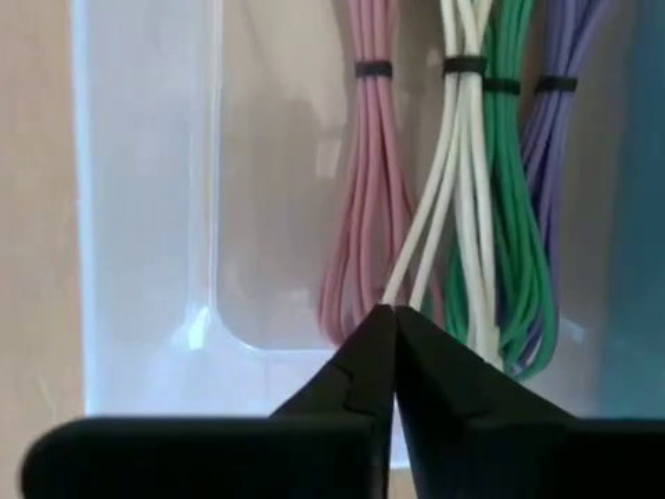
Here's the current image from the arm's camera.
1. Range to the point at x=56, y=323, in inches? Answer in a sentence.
The z-distance from the camera to the point at x=56, y=323 is 5.6 inches.
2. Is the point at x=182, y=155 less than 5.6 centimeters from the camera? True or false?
false
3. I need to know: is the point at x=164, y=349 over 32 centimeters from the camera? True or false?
false
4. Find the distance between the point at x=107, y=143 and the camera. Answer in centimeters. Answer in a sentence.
The point at x=107, y=143 has a depth from the camera of 13.4 centimeters.
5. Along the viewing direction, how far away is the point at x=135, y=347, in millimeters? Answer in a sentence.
The point at x=135, y=347 has a depth from the camera of 148 millimeters.
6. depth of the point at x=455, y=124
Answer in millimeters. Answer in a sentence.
Along the camera's viewing axis, the point at x=455, y=124 is 124 millimeters out.
